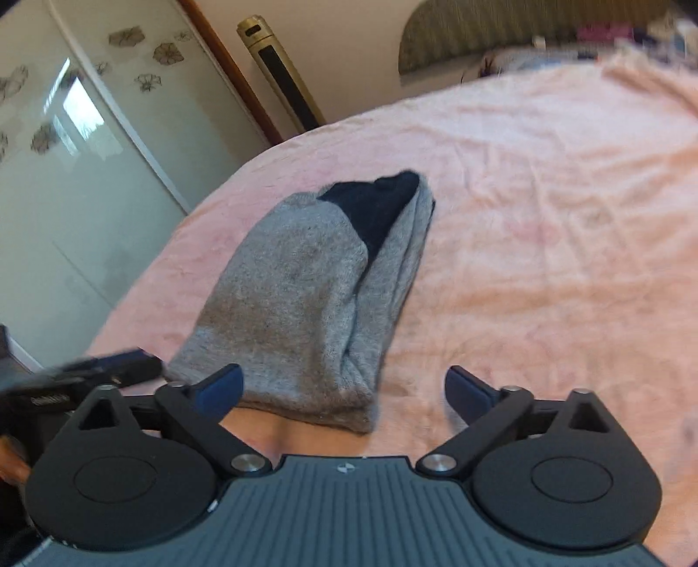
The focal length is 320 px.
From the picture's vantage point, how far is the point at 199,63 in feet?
3.771

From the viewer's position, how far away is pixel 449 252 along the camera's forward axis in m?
0.245

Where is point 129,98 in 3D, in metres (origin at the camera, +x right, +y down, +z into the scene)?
(-0.798, -0.713, 0.835)

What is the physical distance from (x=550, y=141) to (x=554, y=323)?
24.9 centimetres

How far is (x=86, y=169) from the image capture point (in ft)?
2.251

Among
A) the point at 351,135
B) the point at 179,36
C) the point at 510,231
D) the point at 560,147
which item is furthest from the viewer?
the point at 179,36

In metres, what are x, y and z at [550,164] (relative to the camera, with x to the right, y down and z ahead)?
(0.202, -0.126, 0.257)

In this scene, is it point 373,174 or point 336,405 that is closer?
point 336,405

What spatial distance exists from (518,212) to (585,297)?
0.106m

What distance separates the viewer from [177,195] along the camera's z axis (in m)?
1.006

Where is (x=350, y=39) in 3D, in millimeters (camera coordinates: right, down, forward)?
(19, -1106, 1107)

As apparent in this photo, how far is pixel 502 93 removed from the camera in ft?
1.497

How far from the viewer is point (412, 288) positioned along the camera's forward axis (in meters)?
0.237

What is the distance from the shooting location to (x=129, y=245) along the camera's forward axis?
2.717 feet

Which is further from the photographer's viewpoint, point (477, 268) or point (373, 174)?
point (373, 174)

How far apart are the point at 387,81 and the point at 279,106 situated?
0.566 m

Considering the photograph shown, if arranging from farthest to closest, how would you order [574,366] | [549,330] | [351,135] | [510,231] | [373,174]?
1. [351,135]
2. [373,174]
3. [510,231]
4. [549,330]
5. [574,366]

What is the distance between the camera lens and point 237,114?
138.7 centimetres

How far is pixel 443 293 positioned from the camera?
21.9 cm

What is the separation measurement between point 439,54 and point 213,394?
149.0cm

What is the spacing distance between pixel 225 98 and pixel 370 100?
2.311 feet

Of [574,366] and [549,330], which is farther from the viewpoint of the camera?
[549,330]

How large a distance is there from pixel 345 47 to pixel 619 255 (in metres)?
1.456
